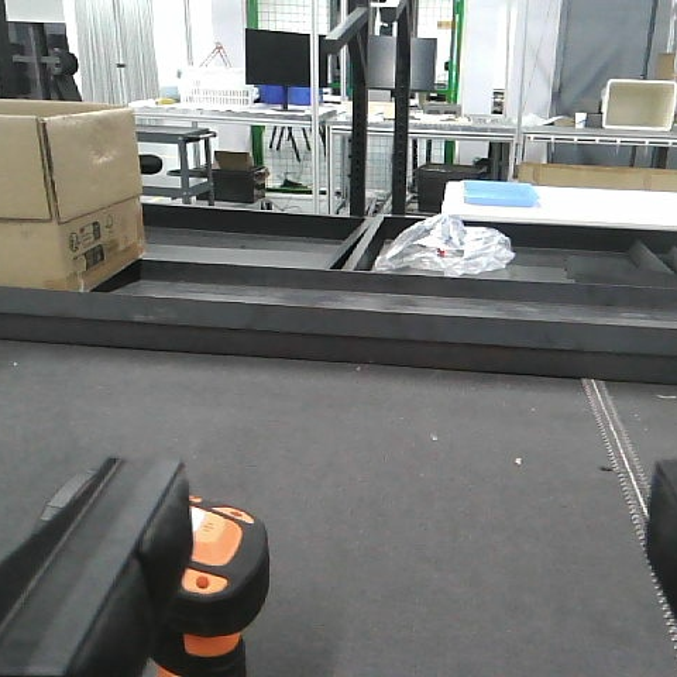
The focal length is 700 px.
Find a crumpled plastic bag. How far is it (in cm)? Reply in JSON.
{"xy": [450, 248], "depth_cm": 160.1}
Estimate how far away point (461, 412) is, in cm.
80.7
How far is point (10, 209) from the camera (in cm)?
91.2
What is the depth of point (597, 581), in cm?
55.7
